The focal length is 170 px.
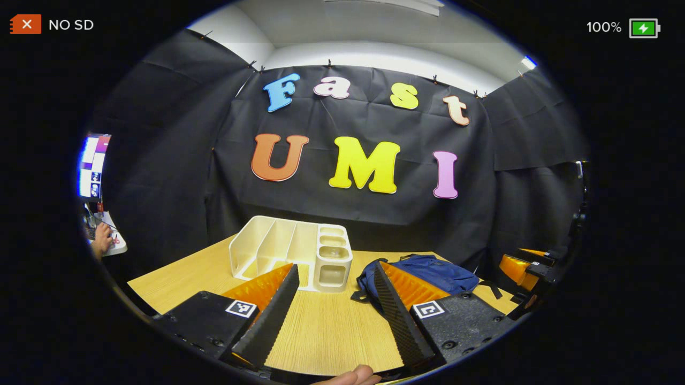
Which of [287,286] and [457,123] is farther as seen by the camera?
[457,123]

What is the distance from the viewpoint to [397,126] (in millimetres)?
847

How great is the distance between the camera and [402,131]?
837 millimetres

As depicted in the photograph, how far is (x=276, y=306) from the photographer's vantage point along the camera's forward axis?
75mm

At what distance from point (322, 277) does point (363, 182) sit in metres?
0.553

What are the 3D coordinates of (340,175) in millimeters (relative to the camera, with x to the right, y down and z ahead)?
(-7, -107, 839)

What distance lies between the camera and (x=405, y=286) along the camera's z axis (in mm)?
96

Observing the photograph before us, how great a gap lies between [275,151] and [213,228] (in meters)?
0.633

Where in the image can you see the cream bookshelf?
(292, 251)

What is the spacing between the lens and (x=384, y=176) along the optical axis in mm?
817

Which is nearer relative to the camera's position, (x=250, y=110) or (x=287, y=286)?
(x=287, y=286)

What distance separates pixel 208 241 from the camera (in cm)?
75.2

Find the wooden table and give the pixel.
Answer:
(321, 337)

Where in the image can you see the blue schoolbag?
(428, 270)

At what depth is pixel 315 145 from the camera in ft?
2.766

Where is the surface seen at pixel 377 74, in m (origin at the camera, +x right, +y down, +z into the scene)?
(0.243, -0.919, 0.841)

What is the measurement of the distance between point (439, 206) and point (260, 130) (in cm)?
109.8

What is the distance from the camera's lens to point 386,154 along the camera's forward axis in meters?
0.826

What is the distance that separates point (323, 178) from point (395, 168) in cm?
37.3
